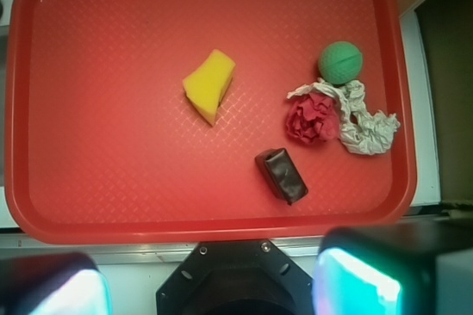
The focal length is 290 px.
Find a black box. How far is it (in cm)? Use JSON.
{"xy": [282, 176], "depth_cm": 24.4}
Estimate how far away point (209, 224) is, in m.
0.275
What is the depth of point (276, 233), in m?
0.268
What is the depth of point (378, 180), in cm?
28.5
